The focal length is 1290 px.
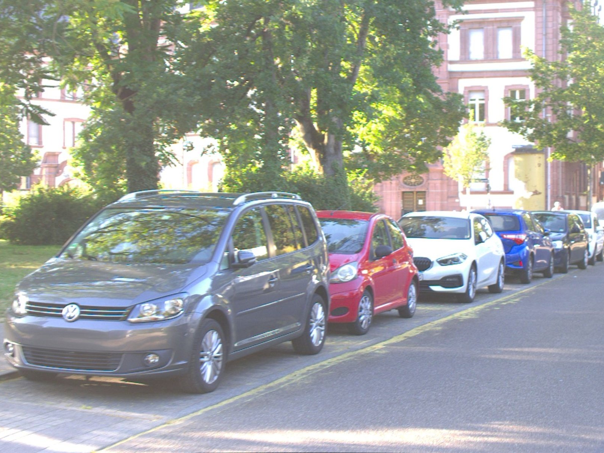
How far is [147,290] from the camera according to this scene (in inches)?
407

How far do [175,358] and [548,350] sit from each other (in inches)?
214

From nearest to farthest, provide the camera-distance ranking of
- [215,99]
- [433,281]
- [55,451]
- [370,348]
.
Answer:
[55,451]
[370,348]
[433,281]
[215,99]

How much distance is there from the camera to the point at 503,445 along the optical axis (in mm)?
8339

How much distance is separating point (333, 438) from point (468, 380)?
309 cm

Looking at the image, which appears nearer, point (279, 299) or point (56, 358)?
point (56, 358)

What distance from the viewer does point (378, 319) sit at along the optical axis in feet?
51.2

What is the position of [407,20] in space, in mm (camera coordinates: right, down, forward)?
(2409, -4656, 29454)

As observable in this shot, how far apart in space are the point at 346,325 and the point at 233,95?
13.8 m

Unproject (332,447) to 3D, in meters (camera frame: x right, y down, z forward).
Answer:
(0.20, 1.44, 8.47)

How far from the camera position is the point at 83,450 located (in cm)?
855

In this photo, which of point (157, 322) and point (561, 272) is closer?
point (157, 322)

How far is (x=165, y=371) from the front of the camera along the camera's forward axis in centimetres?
1021

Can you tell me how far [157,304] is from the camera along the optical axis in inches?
403

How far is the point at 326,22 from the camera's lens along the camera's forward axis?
25.8 metres

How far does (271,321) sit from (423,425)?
2722 millimetres

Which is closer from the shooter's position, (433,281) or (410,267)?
(410,267)

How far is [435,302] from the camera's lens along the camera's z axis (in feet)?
68.7

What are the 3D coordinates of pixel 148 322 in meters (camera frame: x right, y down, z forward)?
(-1.21, 0.75, 10.18)

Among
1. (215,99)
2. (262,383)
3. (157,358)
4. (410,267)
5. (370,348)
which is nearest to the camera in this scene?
(157,358)

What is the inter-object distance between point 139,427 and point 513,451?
279cm

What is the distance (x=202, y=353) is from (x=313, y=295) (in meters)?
2.40

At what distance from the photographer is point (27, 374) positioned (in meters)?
11.1
